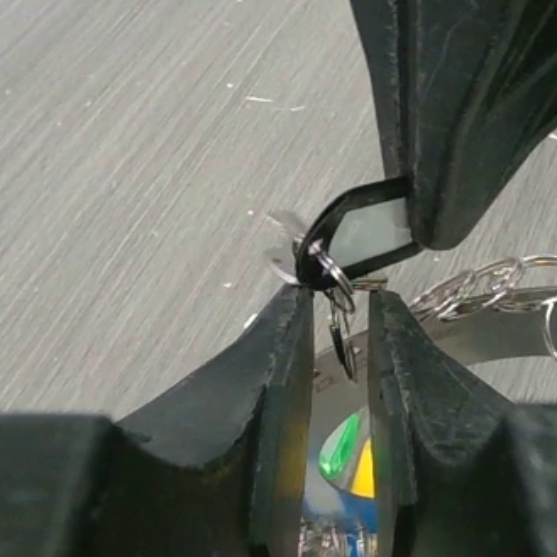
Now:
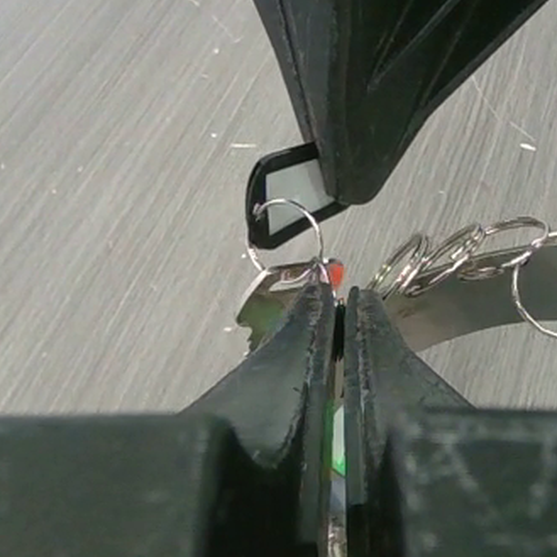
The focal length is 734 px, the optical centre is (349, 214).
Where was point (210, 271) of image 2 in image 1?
[215, 224]
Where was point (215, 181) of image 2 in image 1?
[228, 133]
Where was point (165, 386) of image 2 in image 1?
[158, 335]
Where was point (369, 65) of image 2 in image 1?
moved
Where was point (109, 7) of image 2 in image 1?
out of view
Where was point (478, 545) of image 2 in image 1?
on the gripper
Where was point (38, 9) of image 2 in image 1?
out of view
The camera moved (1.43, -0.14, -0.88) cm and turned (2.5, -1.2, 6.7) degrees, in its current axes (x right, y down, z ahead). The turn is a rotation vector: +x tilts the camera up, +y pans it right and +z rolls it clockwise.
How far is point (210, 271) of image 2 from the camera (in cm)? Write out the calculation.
In image 1: (215, 224)
Lens distortion: small
Corrected for the turn = (215, 224) rotated by (-2.5, 1.2, -6.7) degrees = (234, 271)
Shift in x = 234 - 210 = 24 px
Pixels from centre = 234 - 349 = -115 px
Depth = (focal length · move right - pixels from centre · move ahead) / shift = (734 · 1.43 - (-115) · (-0.88)) / 24 = (1049.62 - 101.2) / 24 = 948.42 / 24 = 39.5 cm
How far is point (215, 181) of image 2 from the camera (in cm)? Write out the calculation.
In image 1: (228, 133)
Lens distortion: small
Corrected for the turn = (228, 133) rotated by (-2.5, 1.2, -6.7) degrees = (237, 179)
Shift in x = 237 - 215 = 22 px
Pixels from centre = 237 - 349 = -112 px
Depth = (focal length · move right - pixels from centre · move ahead) / shift = (734 · 1.43 - (-112) · (-0.88)) / 22 = (1049.62 - 98.56) / 22 = 951.06 / 22 = 43.2 cm
